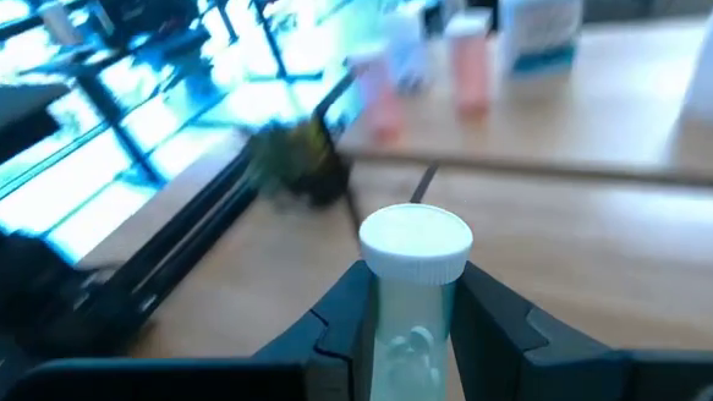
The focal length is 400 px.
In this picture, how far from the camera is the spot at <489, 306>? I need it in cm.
The camera is 7.4cm from the spot at <489, 306>.

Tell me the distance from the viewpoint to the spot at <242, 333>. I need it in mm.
Maybe 374mm.

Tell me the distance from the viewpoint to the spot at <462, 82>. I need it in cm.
I'd say 27.1cm.

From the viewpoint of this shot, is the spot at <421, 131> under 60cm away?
yep

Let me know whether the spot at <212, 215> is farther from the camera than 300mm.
yep

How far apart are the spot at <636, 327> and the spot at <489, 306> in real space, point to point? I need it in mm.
Looks like 288mm.

